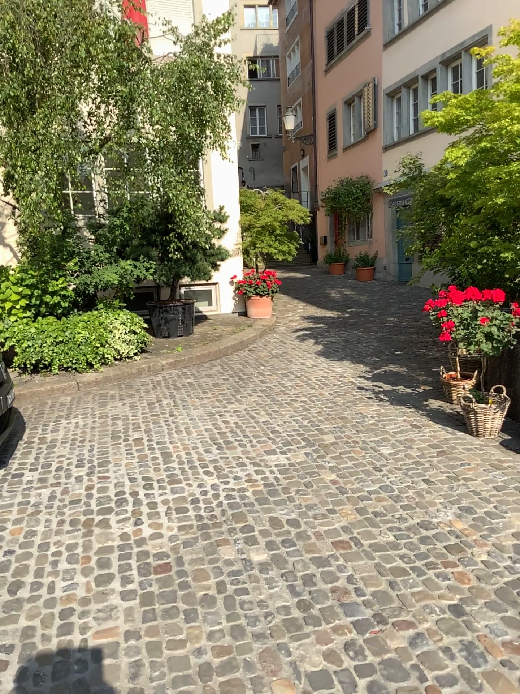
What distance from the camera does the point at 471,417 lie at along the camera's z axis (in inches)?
172

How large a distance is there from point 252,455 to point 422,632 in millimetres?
2024

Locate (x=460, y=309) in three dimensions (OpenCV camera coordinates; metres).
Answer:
(1.51, -0.27, 4.35)

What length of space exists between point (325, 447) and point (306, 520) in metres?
1.12

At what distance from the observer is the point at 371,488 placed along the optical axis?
11.5ft

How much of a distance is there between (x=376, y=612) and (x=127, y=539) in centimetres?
133

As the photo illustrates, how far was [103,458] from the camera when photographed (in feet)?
13.5

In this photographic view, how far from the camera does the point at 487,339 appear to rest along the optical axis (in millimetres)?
4480

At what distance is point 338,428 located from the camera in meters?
4.60

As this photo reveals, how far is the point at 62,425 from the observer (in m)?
4.97

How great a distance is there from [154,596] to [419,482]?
1.81 meters

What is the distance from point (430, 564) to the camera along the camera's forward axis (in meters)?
2.68

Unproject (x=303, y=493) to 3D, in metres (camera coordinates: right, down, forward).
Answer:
(0.25, 0.89, 3.47)

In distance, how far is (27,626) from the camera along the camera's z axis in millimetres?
2328

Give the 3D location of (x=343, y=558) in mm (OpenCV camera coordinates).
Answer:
(395, 1016, 2742)

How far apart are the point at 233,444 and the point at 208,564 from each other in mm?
1639

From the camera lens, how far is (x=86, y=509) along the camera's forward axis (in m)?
3.31

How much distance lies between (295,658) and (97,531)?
4.56ft
